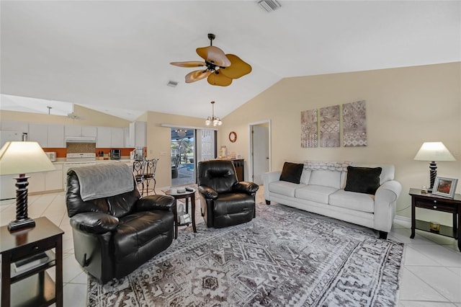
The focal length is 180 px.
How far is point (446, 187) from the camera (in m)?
2.31
